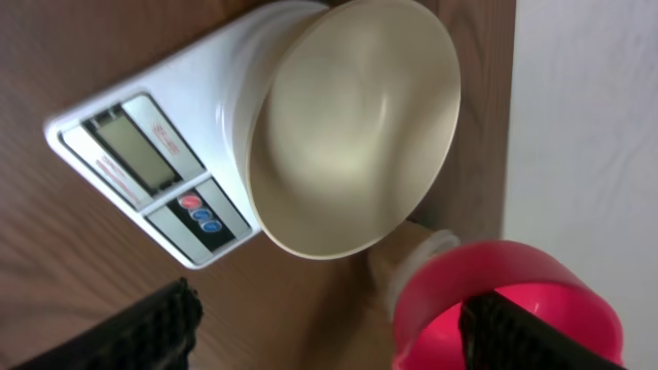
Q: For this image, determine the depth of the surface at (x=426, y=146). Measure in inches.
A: 10.4 in
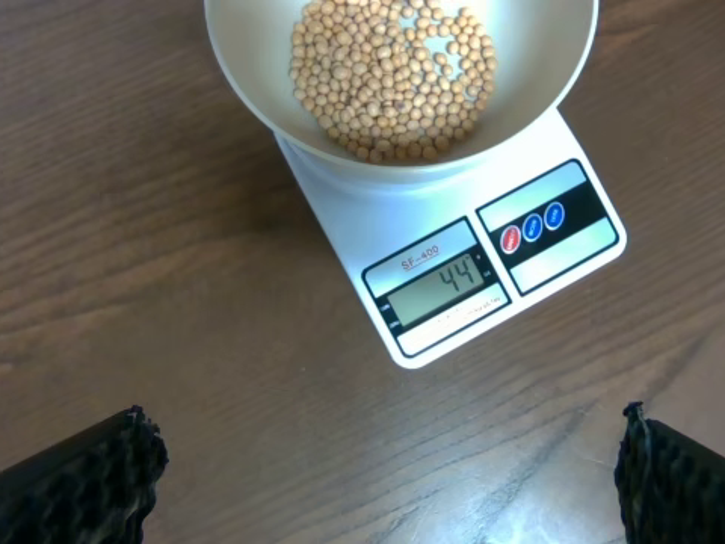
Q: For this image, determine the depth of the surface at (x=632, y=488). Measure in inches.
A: 3.6 in
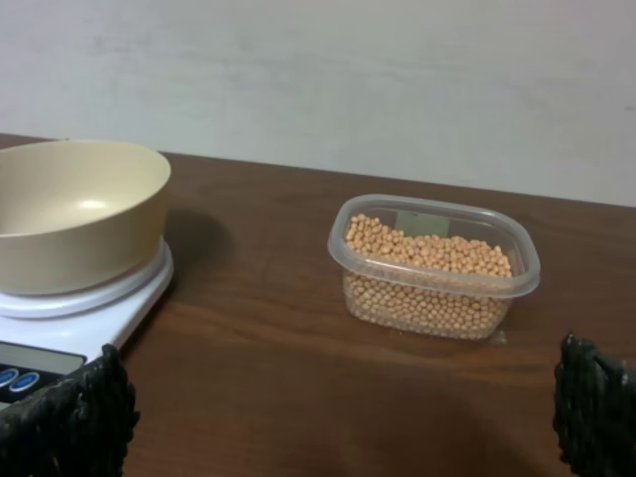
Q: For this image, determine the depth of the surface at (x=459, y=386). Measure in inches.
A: 11.9 in
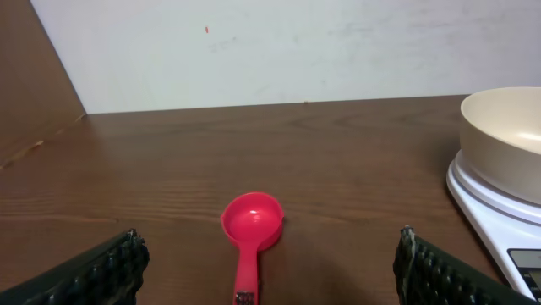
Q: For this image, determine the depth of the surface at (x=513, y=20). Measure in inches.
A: 19.4 in
